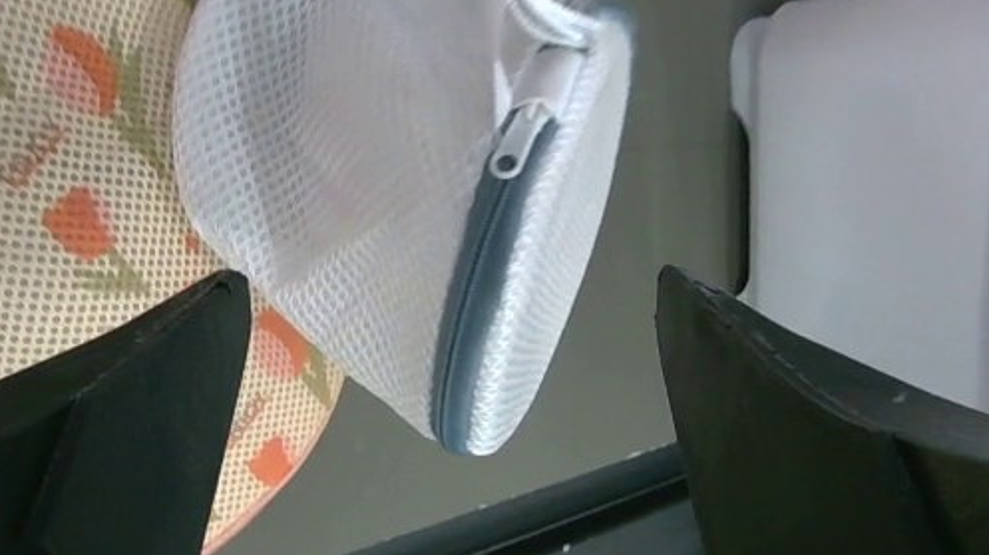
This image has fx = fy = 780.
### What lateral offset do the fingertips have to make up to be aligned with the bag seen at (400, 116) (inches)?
0.5 in left.

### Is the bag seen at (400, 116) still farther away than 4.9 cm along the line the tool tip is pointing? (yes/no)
Yes.

